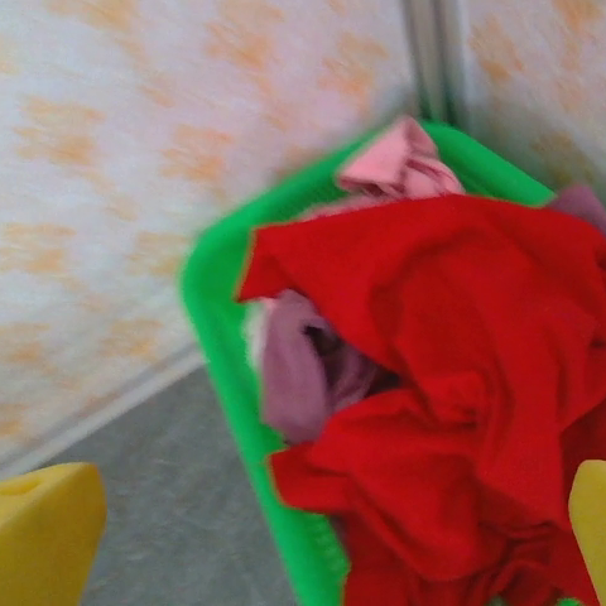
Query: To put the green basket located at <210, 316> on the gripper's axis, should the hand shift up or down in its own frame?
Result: down
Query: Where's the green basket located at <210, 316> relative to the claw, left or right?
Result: left
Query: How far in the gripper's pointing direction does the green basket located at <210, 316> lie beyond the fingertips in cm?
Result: roughly 26.1 cm
